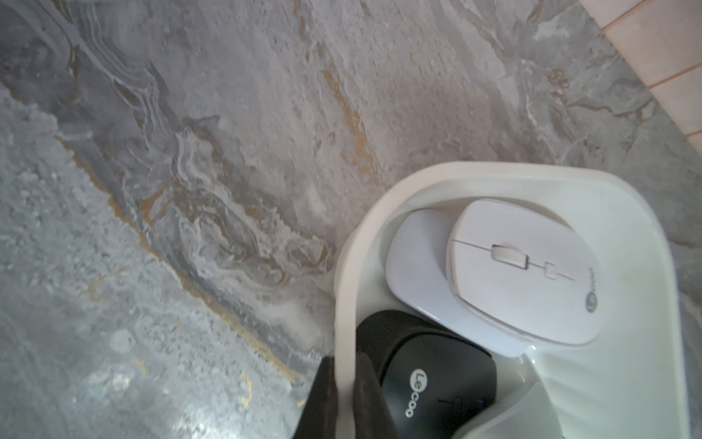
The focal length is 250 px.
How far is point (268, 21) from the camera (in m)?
0.141
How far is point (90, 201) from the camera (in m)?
0.117
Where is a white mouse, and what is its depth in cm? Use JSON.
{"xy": [523, 269], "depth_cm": 10.8}
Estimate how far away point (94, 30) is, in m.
0.120
